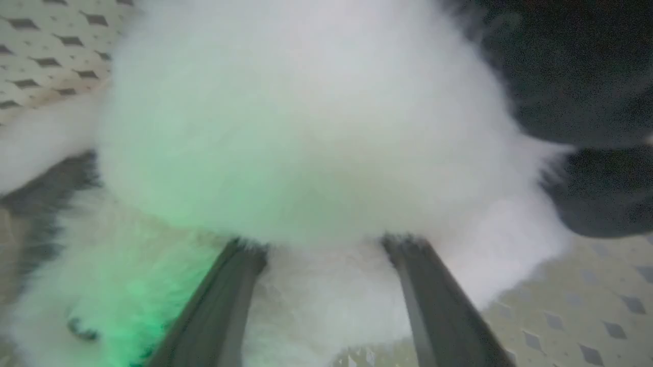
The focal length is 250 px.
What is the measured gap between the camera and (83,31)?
3.93 inches

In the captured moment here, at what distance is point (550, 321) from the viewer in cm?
8.9

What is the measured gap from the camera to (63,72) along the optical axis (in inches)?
4.25

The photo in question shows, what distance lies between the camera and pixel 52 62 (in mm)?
103

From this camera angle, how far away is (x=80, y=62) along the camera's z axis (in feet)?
0.356

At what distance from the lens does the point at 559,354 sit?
8.3 centimetres

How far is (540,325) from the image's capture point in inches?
3.55

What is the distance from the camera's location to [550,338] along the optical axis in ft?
0.284
